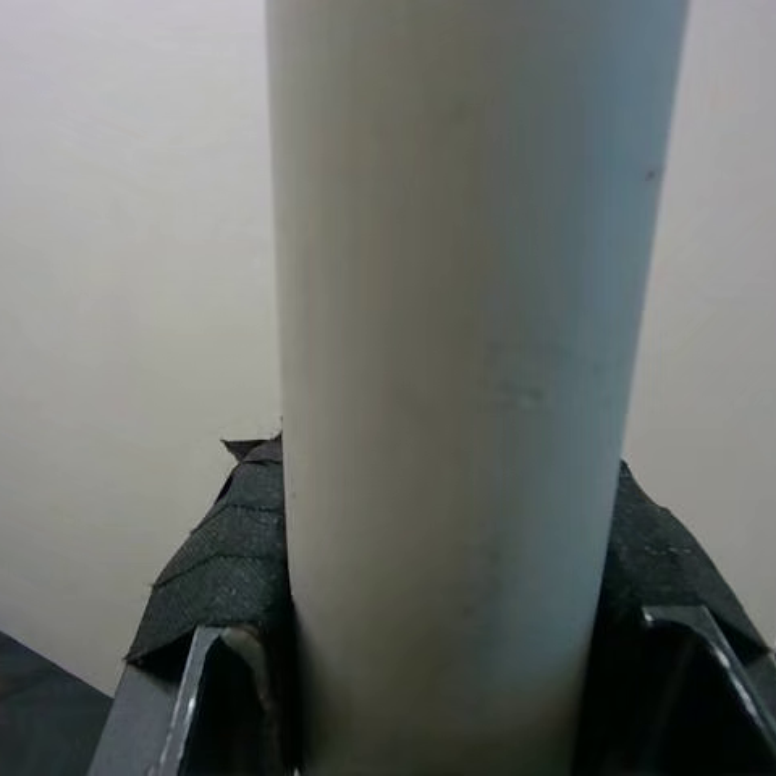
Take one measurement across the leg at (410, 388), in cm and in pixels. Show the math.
Real span ≈ 3.2 cm
Endpoints: (283, 388), (629, 388)
Span in the image = 629 − 283 = 346 px
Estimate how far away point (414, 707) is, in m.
0.061
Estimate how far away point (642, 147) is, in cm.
6.1
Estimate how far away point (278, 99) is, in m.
0.064
